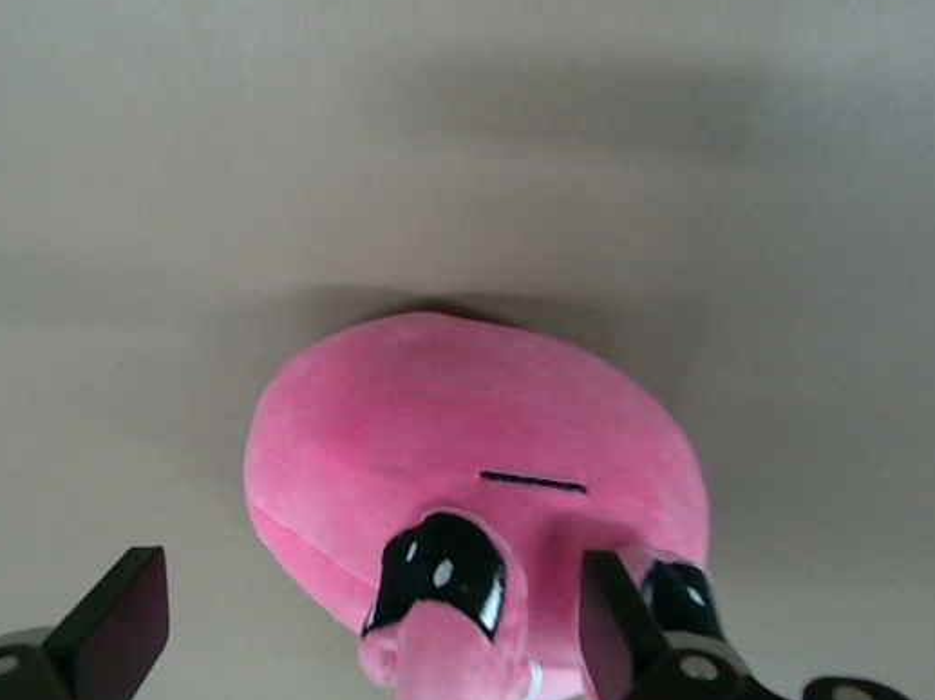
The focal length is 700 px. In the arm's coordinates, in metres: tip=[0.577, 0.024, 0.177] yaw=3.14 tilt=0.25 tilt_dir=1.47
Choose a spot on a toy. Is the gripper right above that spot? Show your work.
Toy: at (438, 463)
Going straight down, the gripper lands at: (389, 458)
Error right in the image ≈ 0.016 m
Error up in the image ≈ 0.000 m
Image right, in the arm's axes = (cos(yaw), sin(yaw)) = (cos(3.14), sin(3.14)) = (-1.000, 0.002)
Image up, in the arm's axes = (-sin(yaw), cos(yaw)) = (-0.002, -1.000)
Move = error right × image right + error up × image up = 0.016 × (-1.000, 0.002) + 0.000 × (-0.002, -1.000) = (-0.016, 0.000) m
Goal = tip + move = (0.577, 0.024) + (-0.016, 0.000) = (0.561, 0.024) m
Distance to move = √((-0.016)² + 0.000²) = 0.016 m
Lined up (within 0.02 m)? 0.016 < 0.02, so yes
